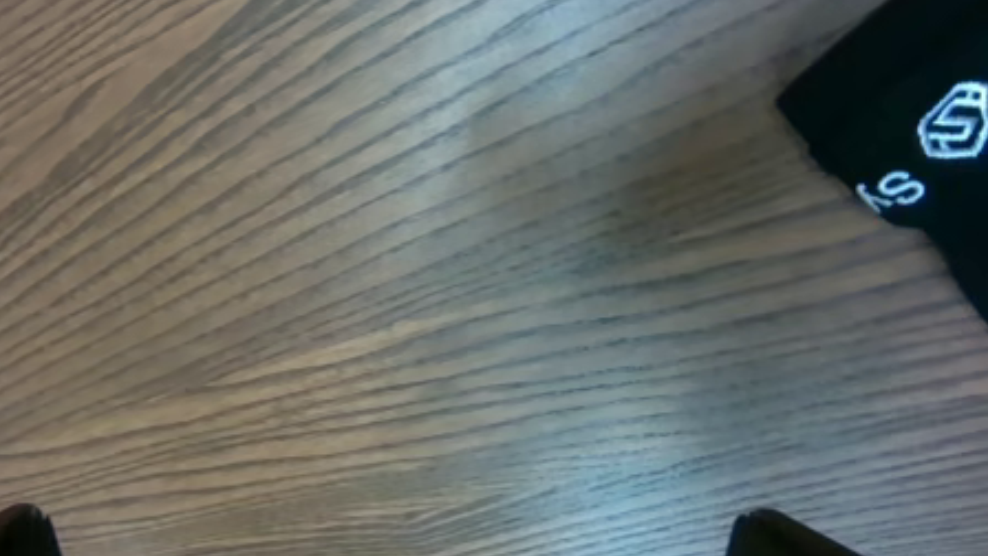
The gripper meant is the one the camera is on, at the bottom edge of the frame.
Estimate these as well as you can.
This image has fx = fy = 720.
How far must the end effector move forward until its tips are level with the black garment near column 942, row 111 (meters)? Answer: about 0.099 m
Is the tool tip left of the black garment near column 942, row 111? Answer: yep
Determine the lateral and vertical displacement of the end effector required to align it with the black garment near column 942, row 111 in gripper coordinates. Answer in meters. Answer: right: 0.130 m, up: 0.039 m
